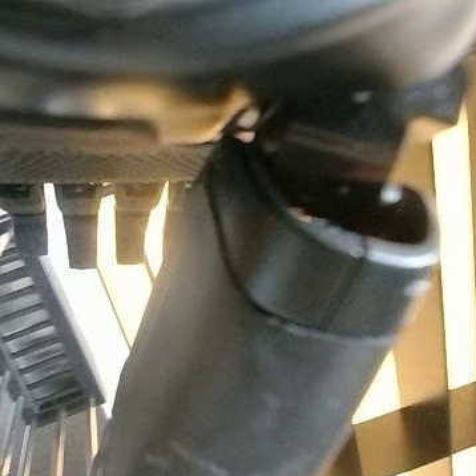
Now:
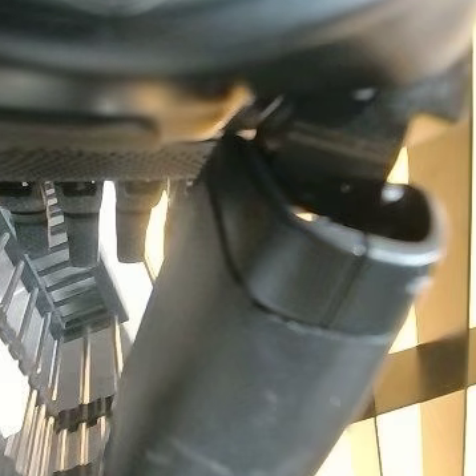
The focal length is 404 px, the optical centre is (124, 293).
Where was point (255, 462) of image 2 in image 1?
on the gripper
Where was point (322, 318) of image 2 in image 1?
on the gripper
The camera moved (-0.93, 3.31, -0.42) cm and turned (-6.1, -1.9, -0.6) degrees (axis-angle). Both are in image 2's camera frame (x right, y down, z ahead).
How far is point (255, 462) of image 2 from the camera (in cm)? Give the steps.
Match in image 1: it moves with the camera, so can't triangulate
Estimated depth ≈ 6.0 cm
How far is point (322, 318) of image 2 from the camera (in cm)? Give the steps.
Match in image 1: it moves with the camera, so can't triangulate
Estimated depth ≈ 4.7 cm
